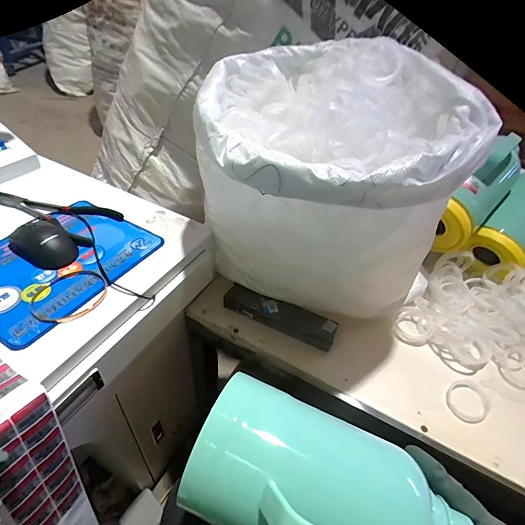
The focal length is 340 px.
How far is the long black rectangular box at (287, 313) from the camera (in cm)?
58.8
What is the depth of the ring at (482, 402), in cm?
52.5
